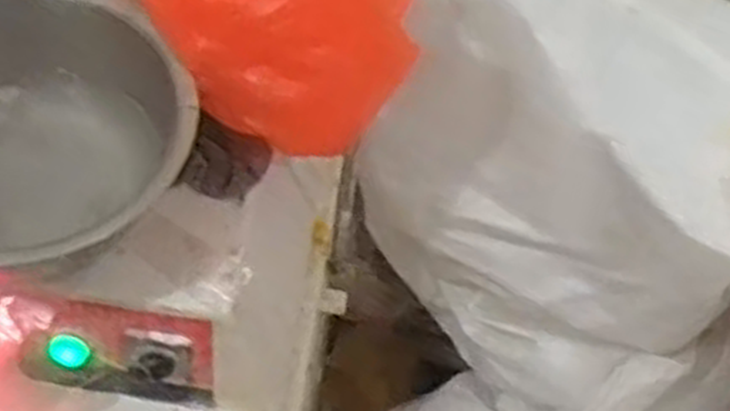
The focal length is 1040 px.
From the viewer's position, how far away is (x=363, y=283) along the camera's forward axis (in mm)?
1195

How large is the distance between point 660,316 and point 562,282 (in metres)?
0.083

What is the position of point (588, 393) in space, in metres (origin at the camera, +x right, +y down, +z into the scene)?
(0.195, 0.166, 0.936)

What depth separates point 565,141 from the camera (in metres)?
0.846

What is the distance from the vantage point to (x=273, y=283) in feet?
2.407

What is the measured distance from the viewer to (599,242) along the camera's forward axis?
0.881 meters

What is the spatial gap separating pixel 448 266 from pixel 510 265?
55 mm

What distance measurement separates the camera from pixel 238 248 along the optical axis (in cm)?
68.7

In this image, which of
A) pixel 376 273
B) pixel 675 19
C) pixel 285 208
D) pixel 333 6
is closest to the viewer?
pixel 333 6

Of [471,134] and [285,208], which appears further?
[471,134]

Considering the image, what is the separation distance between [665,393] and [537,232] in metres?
0.196

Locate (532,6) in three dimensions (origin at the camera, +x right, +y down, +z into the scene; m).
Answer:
(0.130, -0.156, 0.848)

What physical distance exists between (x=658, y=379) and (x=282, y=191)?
1.275ft

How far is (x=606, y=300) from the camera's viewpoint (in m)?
0.909

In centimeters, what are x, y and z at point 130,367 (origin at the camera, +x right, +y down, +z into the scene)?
(-15.9, 11.0, 69.0)

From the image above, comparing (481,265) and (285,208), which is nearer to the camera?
(285,208)

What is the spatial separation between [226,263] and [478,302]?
342 millimetres

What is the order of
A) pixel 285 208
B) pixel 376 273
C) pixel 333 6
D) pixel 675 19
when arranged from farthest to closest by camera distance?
pixel 376 273, pixel 675 19, pixel 285 208, pixel 333 6

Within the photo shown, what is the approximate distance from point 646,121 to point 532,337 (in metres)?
0.215

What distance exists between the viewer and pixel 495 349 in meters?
0.977

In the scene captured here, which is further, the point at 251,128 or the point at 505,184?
the point at 505,184

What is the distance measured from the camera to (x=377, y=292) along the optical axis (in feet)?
3.947

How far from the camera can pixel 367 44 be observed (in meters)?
0.673
